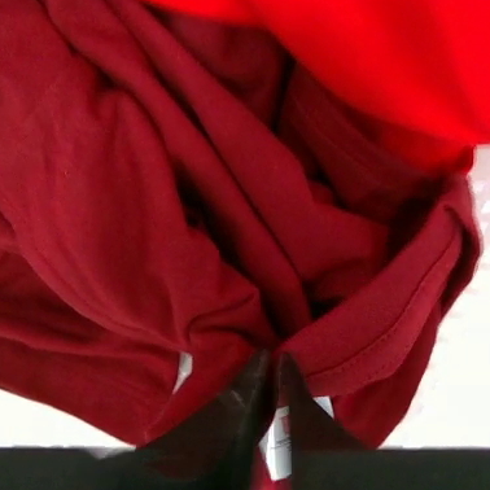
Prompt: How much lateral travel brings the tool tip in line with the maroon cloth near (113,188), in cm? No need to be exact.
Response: 5 to the left

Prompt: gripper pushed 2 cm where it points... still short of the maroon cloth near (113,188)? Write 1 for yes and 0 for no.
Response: 1

